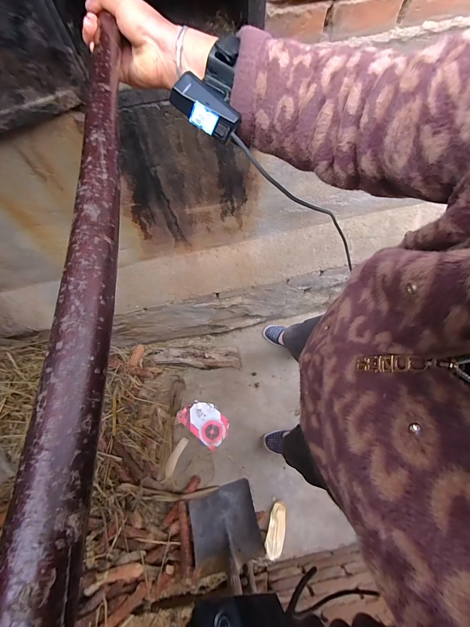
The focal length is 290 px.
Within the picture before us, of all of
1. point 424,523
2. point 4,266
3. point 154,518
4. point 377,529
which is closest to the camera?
point 424,523

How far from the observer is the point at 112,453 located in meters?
1.014

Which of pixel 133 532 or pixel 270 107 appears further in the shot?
pixel 133 532

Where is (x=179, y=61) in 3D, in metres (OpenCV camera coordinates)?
(-0.059, -0.268, 0.311)

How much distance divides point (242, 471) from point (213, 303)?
25.16 inches

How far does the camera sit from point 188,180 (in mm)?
642

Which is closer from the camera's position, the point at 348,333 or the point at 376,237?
the point at 348,333

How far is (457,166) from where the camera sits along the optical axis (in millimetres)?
204

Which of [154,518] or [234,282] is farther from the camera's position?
[154,518]

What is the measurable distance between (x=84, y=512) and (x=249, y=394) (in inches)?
44.24

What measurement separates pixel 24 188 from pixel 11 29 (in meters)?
0.266

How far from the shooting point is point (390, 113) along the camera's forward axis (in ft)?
0.755

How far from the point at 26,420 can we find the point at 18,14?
971 mm

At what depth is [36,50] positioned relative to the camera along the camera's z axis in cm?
39.2

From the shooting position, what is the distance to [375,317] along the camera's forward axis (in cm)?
25.2

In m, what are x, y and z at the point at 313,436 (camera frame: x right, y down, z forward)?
(0.106, 0.167, 0.395)

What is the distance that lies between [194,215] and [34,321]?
59.9 centimetres

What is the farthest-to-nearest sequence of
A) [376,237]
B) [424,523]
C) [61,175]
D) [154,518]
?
[154,518] → [376,237] → [61,175] → [424,523]

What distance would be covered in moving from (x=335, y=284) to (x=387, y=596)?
95.9 centimetres

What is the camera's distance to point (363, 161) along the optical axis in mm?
266

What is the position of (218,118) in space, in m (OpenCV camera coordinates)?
(-0.017, -0.202, 0.302)

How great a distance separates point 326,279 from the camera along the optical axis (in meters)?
1.012

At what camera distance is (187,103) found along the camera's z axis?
0.974 ft
